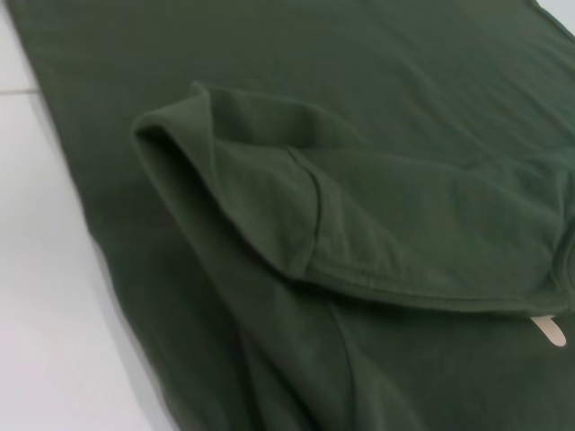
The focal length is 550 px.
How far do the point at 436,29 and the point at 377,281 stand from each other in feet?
0.992

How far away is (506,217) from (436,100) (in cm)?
12.1

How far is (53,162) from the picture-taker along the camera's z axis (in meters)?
0.257

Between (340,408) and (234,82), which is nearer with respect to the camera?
(340,408)

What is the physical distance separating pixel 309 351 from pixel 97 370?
81 millimetres

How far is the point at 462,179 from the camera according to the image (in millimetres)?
319

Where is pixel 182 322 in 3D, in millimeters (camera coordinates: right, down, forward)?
(-40, 43, 225)

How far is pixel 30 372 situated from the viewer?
19.4 centimetres

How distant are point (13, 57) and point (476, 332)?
0.270 m

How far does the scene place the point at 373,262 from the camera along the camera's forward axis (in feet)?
0.803

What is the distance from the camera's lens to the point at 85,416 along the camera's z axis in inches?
7.47

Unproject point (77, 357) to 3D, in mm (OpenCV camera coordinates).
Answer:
(-74, 51, 202)

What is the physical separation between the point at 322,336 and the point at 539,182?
8.30 inches

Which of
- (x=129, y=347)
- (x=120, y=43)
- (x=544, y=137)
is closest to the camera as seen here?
(x=129, y=347)

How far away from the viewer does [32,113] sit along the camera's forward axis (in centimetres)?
27.1

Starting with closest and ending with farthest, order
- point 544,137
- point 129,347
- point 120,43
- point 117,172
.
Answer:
1. point 129,347
2. point 117,172
3. point 120,43
4. point 544,137

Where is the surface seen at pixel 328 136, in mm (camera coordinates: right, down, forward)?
(27, -48, 319)

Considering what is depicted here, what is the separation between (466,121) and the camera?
1.263 ft

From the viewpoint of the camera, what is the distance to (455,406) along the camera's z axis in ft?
0.735

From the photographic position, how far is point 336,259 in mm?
237

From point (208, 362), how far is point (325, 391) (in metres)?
0.047

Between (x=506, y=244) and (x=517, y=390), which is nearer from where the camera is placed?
(x=517, y=390)

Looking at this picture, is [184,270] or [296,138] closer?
[184,270]
